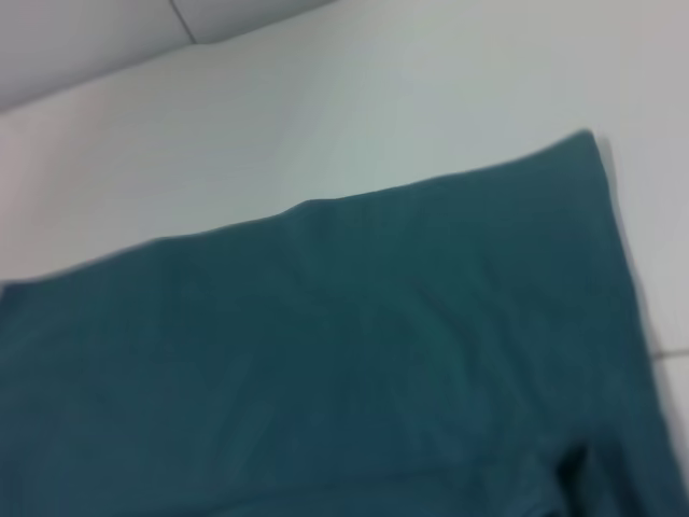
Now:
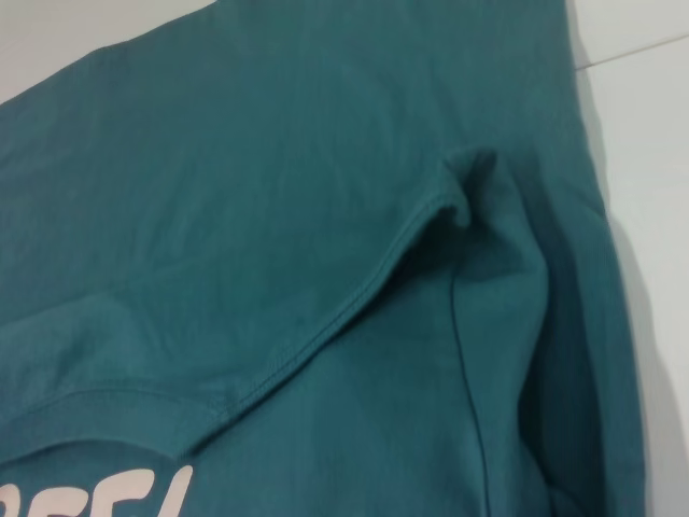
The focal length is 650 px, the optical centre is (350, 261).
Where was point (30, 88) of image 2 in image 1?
[87, 264]
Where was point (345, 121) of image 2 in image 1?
[415, 363]
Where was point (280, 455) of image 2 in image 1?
out of view
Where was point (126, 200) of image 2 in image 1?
[181, 408]
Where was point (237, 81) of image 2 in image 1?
[303, 298]
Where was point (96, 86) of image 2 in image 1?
[156, 275]
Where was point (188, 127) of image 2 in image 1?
[251, 338]
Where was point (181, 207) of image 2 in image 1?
[240, 426]
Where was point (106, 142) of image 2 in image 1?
[163, 338]
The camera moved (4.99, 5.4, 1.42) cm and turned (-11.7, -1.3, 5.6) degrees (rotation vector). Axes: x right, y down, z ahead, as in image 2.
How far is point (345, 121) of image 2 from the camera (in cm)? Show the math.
In image 1: (415, 363)
Lens distortion: small
Corrected for the turn = (415, 363) rotated by (11.7, 1.3, -5.6) degrees = (432, 222)
Shift in y = 222 - 121 = 101 px
Pixels from centre = 222 - 261 = -39 px
Depth = (focal length * move down - pixels from centre * move ahead) / shift = (650 * 5.4 - (-39) * 1.42) / 101 = (3510 - (-55.38)) / 101 = 3565.38 / 101 = 35.3 cm
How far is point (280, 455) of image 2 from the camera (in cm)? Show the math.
In image 1: out of view, so can't triangulate
Depth ~ 26.6 cm
